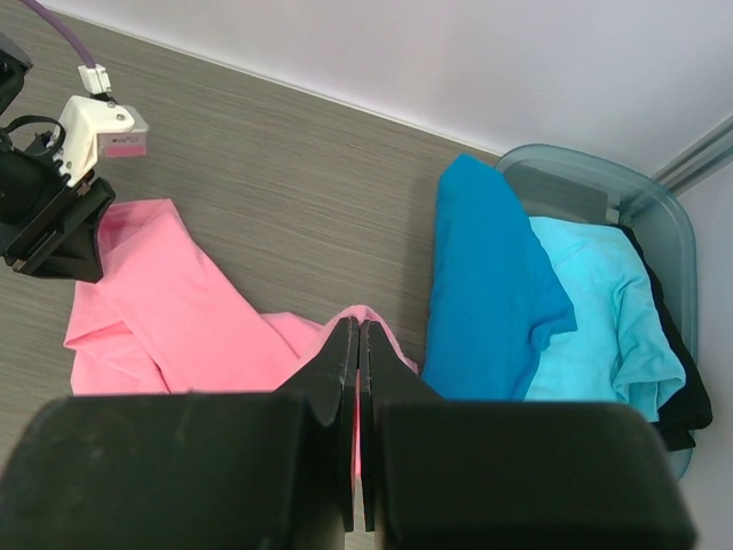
Question: In this photo, does point <679, 474> lie less than 190 millimeters from the point the shot was taken from? True or false?
Answer: False.

Question: Determine whether the turquoise t-shirt at <596, 298> is located at a distance greater than 280 millimeters from the camera. True or false?
Answer: True.

Question: Estimate depth: point <136, 22>.
Answer: 591 millimeters.

Question: is the blue t-shirt at <493, 287> closer than 280 millimeters to the camera
True or false?
Answer: False.

Question: Give an estimate of the distance between point <112, 260> and the turquoise t-shirt at <596, 298>.
Answer: 522 millimeters.

Question: Work out how far point <304, 20> is from the camera's viewpoint.
Answer: 516 millimeters.

